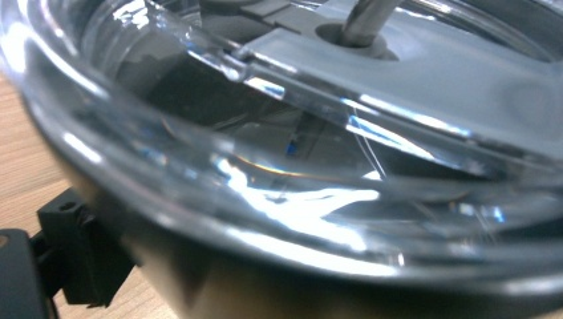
More than 500 millimeters between the camera and point (15, 130)? Yes or no?
No.
What distance is point (8, 182) from the camera at, in millimetres? Answer in a sentence.
The camera sees point (8, 182) at a depth of 205 millimeters.
What's the distance from my viewpoint to point (40, 197), in millimetres? Answer in a sentence.
In this image, the depth of point (40, 197) is roughly 198 millimeters.
